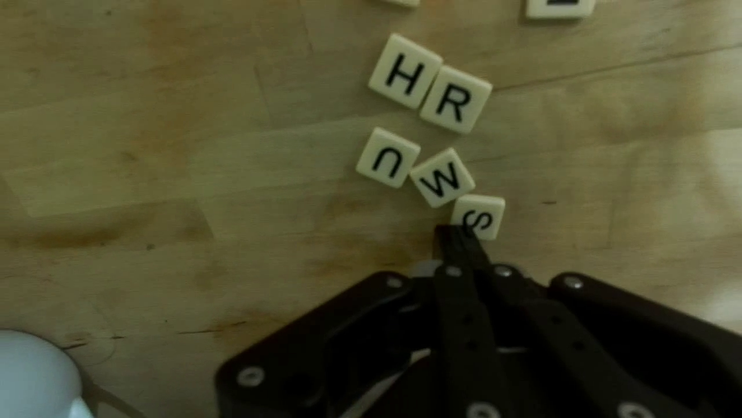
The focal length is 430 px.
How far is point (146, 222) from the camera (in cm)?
18.8
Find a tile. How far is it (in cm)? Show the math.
Position in the image: (459, 90)
Endpoints: (444, 126), (468, 74)
Size in pixels = sqrt((468 - 444)**2 + (126 - 74)**2) = 57 px
True size ~ 1.9 cm
Depth = focal length * true size / size in pixels = 430 * 1.9 / 57 = 14.3 cm
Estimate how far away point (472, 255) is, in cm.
14.0
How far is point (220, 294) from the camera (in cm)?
20.7
